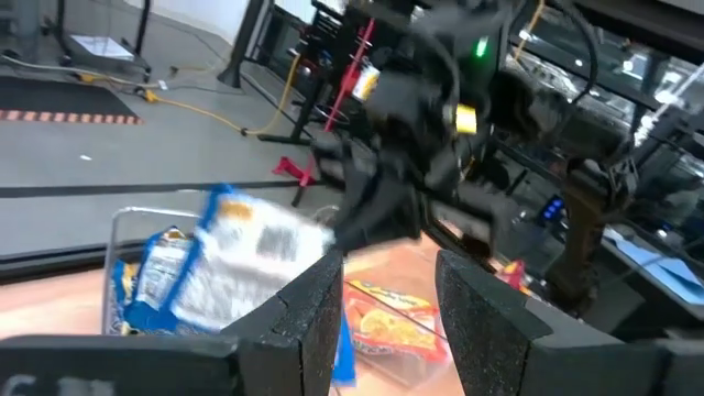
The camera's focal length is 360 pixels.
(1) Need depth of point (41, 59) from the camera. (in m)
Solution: Around 2.274 meters.
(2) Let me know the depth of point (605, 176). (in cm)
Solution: 46.1 centimeters from the camera.
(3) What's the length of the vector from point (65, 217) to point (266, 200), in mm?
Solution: Around 1014 millimeters.
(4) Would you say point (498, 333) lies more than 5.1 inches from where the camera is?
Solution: No.
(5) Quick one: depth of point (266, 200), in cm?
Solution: Depth: 223.1 centimeters.
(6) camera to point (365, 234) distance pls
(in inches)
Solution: 10.3 inches.
